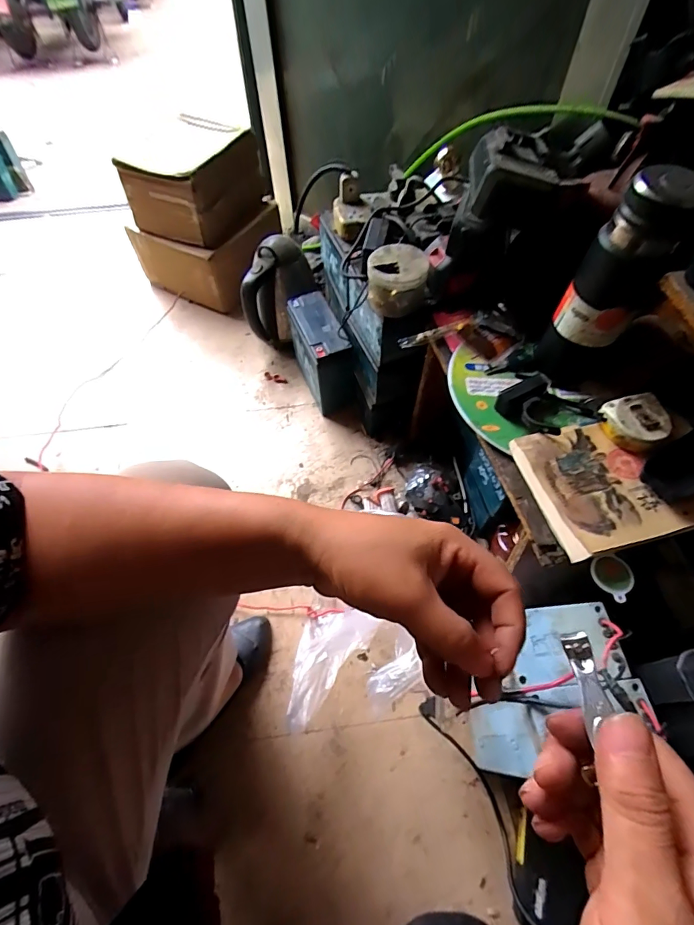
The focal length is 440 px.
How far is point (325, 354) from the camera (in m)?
0.846
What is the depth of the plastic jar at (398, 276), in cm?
63.5
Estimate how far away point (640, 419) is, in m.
0.497
